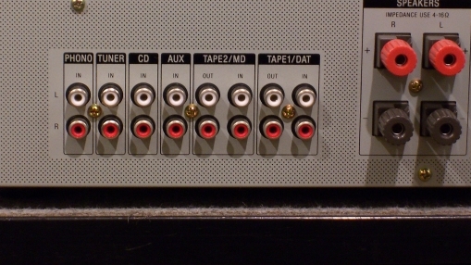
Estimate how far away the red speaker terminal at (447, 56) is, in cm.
83.7
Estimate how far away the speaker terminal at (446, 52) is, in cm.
83.7
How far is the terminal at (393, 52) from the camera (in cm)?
83.4
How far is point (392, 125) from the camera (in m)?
0.83
